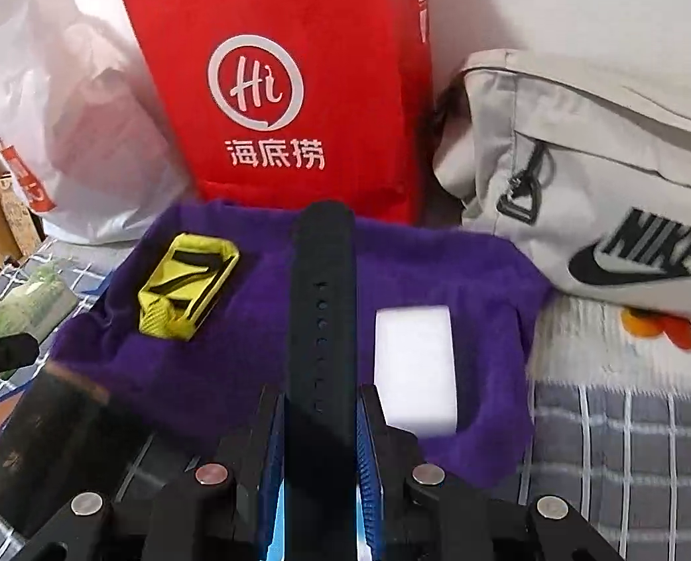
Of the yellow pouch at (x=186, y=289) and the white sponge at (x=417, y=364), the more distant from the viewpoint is the yellow pouch.
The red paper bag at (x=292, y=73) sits 27.1 centimeters from the camera.
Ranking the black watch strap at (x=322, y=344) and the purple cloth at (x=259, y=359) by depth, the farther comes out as the purple cloth.
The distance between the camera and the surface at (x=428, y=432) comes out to 22.1 centimeters.
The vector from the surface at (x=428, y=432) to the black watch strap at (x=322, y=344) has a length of 13.6 centimeters.
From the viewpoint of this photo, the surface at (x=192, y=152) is 36.6 centimeters away.
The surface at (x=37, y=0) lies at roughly 21.5 centimeters from the camera.
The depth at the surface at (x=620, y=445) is 21.3 centimeters.
